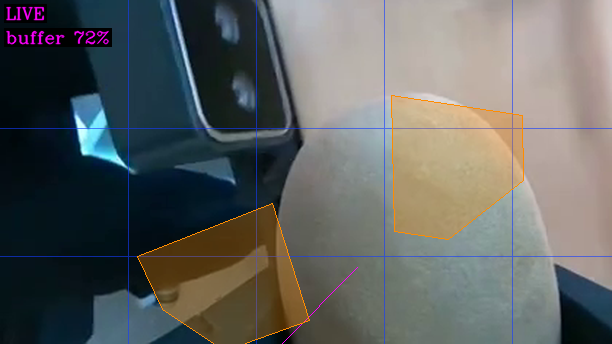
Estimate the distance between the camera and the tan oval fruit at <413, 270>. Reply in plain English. The camera is 7cm from the tan oval fruit at <413, 270>.
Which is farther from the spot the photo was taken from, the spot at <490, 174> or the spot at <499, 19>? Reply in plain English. My answer is the spot at <499, 19>.
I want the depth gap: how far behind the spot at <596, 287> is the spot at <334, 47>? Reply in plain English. 7cm, approximately.
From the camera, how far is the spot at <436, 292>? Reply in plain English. Roughly 7cm.
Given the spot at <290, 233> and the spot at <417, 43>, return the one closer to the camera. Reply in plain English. Pretty sure it's the spot at <290, 233>.
